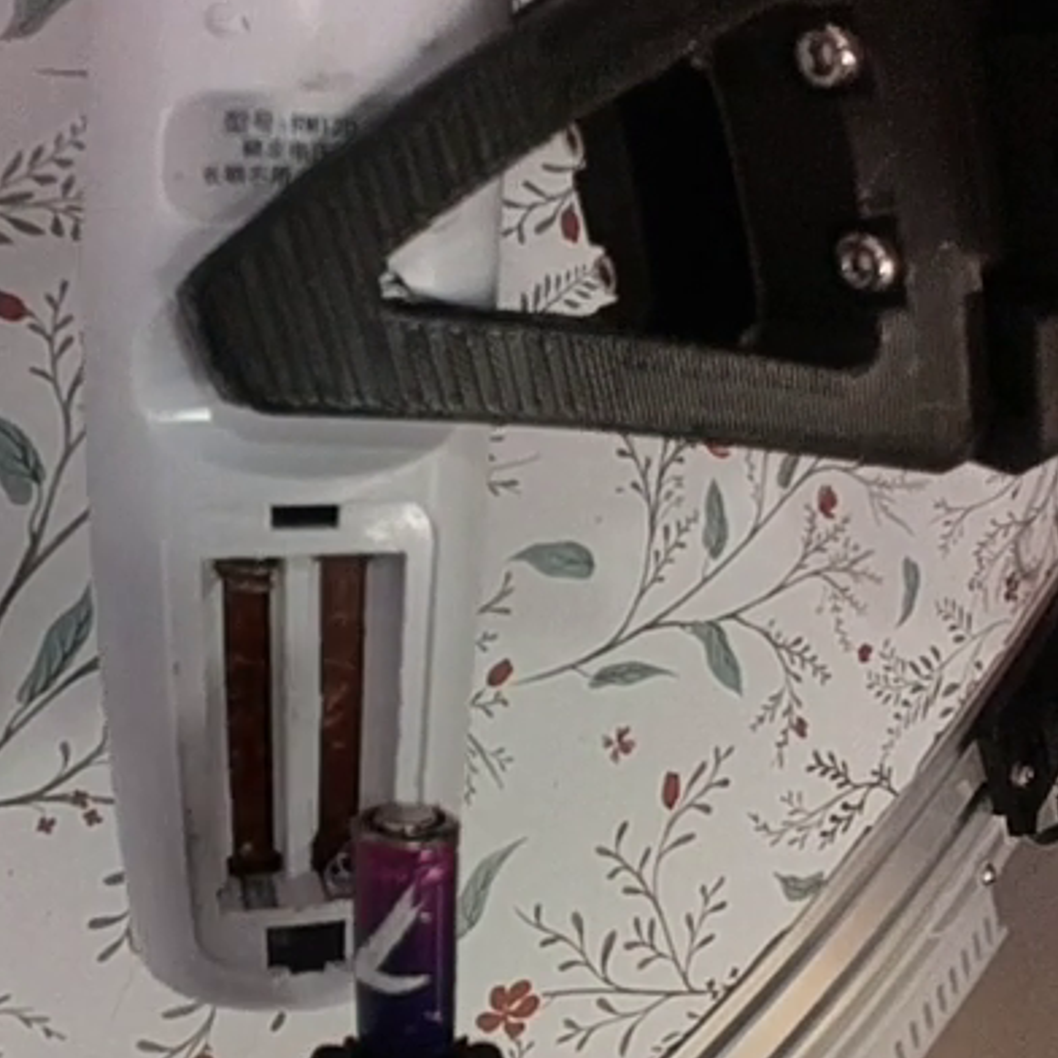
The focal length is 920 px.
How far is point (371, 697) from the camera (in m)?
0.106
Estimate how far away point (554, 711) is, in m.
0.244
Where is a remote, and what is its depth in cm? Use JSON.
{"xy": [155, 519], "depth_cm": 8.9}
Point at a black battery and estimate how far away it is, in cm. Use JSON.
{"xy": [411, 924], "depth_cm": 8.3}
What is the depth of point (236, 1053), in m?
0.205
